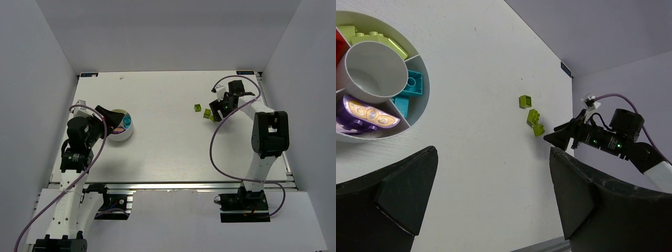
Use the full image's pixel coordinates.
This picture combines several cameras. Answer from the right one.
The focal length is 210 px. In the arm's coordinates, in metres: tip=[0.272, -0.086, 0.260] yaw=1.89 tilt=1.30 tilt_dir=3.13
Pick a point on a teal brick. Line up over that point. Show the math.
Teal brick: at (411, 84)
Spot straight below the gripper: (368, 166)
Gap right in the image ~ 0.010 m
Gap up in the image ~ 0.111 m
Image right, in the arm's axes = (cos(yaw), sin(yaw)) = (cos(1.89), sin(1.89)) = (-0.314, 0.949)
Image up, in the arm's axes = (-sin(yaw), cos(yaw)) = (-0.949, -0.314)
Move = gap right * image right + gap up * image up = 0.010 * (-0.314, 0.949) + 0.111 * (-0.949, -0.314) = (-0.108, -0.025) m
Goal = tip + move = (0.272, -0.086) + (-0.108, -0.025) = (0.164, -0.111) m
Distance to move = sqrt((-0.108)**2 + (-0.025)**2) = 0.111 m
Lined up before moving (within 0.02 m)? 0.111 >= 0.02, so no
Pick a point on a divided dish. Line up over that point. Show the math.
Divided dish: at (426, 89)
Spot straight below the gripper: (368, 166)
Gap right in the image ~ 0.028 m
Gap up in the image ~ 0.106 m
Image right, in the arm's axes = (cos(yaw), sin(yaw)) = (cos(1.89), sin(1.89)) = (-0.314, 0.949)
Image up, in the arm's axes = (-sin(yaw), cos(yaw)) = (-0.949, -0.314)
Move = gap right * image right + gap up * image up = 0.028 * (-0.314, 0.949) + 0.106 * (-0.949, -0.314) = (-0.109, -0.007) m
Goal = tip + move = (0.272, -0.086) + (-0.109, -0.007) = (0.163, -0.093) m
Distance to move = sqrt((-0.109)**2 + (-0.007)**2) = 0.109 m
Lined up before moving (within 0.02 m)? 0.109 >= 0.02, so no
